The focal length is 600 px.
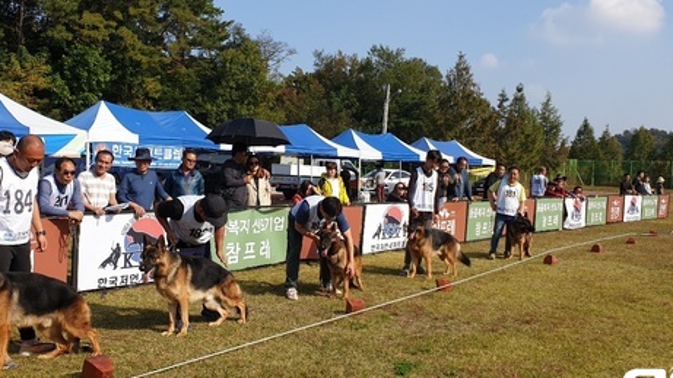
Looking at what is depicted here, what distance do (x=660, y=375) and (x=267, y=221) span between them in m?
6.78

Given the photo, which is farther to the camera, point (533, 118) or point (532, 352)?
point (533, 118)

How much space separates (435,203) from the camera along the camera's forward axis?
1147 cm

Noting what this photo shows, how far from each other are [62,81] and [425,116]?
1778 inches

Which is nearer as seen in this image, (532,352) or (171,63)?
(532,352)

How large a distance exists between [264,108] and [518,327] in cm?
4568

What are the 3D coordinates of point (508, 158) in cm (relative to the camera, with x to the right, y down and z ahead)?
(1356, -240, 4878)

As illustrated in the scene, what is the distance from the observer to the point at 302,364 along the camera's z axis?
224 inches

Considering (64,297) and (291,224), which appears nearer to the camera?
(64,297)

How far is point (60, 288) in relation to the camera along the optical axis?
5.34 metres

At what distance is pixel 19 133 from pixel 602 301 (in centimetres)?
1114

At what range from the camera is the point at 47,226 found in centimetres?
761

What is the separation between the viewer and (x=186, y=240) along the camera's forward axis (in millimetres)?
7007

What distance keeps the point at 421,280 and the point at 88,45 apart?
4027 cm

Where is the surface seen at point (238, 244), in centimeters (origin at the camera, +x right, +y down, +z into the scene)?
(-169, 96, 1032)

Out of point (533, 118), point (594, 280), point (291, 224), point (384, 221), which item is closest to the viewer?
point (291, 224)

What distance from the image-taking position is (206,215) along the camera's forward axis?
21.4ft

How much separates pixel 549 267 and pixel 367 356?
745 cm

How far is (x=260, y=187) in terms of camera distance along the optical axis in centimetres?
1154

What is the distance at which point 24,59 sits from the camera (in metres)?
39.9

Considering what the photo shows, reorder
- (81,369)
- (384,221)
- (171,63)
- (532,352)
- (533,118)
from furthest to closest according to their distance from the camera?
(533,118)
(171,63)
(384,221)
(532,352)
(81,369)

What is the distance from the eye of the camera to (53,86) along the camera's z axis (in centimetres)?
3954

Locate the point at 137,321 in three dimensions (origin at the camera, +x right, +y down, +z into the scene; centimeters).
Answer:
(-237, 159, 705)
